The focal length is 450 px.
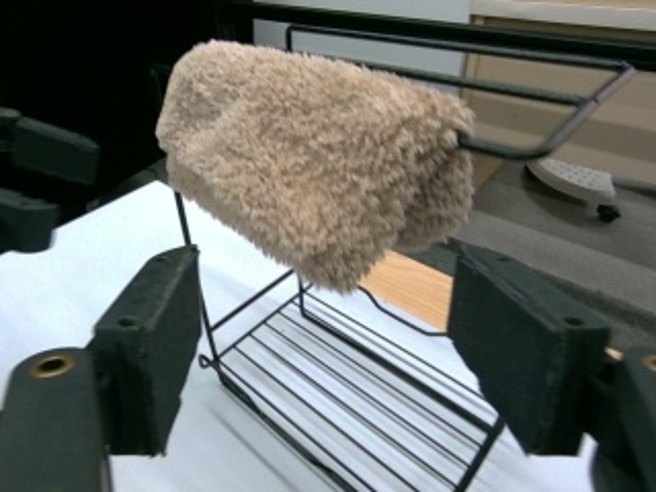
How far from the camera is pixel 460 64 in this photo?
4.359ft

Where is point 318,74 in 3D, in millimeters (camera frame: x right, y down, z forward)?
(-3, -55, 144)

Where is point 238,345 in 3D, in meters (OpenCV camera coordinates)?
(-0.084, 0.093, 0.410)

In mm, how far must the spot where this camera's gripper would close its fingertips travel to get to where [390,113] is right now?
52

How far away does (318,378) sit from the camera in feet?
1.257

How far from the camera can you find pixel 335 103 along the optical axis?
0.457 ft

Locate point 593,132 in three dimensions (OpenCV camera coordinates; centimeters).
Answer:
(69.6, -30.1, 124.0)

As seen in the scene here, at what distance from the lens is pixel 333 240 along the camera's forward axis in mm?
137

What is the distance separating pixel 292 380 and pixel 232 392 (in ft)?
0.169

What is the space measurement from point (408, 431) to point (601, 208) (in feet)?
5.170

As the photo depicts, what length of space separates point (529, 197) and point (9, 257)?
1713mm

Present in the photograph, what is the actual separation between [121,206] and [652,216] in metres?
1.763

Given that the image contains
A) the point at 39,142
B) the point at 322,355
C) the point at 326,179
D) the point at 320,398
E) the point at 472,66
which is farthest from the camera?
the point at 472,66

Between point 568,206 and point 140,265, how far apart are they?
64.82 inches

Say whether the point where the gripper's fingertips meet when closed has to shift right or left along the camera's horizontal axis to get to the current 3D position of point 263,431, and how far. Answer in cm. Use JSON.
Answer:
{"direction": "left", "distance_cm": 4.9}

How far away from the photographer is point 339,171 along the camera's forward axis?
0.451 ft

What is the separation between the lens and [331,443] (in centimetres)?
33.7

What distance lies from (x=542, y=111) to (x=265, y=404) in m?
1.235

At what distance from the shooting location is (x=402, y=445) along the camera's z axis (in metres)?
0.337

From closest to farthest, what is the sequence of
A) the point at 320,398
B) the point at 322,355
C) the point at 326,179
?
the point at 326,179
the point at 320,398
the point at 322,355

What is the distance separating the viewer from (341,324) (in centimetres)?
43.3

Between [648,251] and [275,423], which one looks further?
[648,251]

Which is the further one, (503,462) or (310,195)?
(503,462)

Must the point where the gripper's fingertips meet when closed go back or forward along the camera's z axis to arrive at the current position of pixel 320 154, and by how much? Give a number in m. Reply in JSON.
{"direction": "forward", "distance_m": 0.028}

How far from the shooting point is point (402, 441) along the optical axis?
340mm

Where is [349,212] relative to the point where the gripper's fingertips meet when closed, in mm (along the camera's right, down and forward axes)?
(8, -17, 24)
